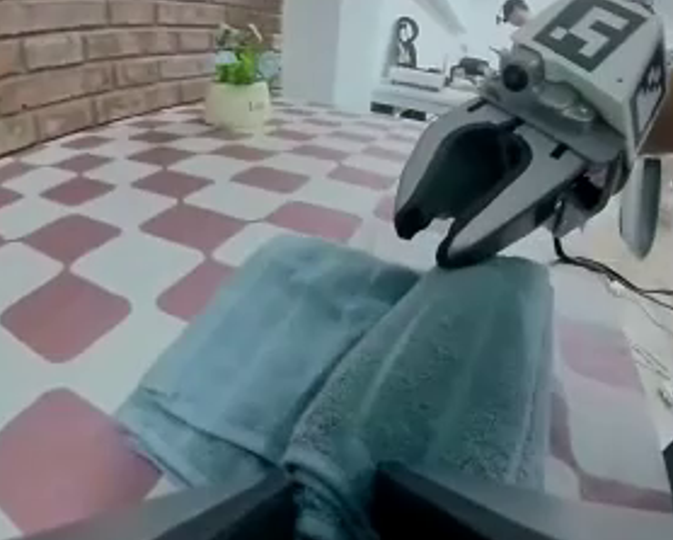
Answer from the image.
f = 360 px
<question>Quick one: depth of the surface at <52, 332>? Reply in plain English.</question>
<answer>The distance from the camera to the surface at <52, 332> is 187mm.</answer>
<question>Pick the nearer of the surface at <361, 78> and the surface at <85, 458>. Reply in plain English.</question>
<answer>In the depth comparison of the surface at <361, 78> and the surface at <85, 458>, the closer one is the surface at <85, 458>.</answer>
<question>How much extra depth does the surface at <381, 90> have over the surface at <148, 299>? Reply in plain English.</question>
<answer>Seen from the camera, the surface at <381, 90> lies further off than the surface at <148, 299> by about 1358mm.</answer>
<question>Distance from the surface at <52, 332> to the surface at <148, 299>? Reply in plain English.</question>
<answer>The straight-line distance between the surface at <148, 299> and the surface at <52, 332> is 65mm.</answer>
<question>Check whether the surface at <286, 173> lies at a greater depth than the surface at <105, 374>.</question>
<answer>Yes</answer>
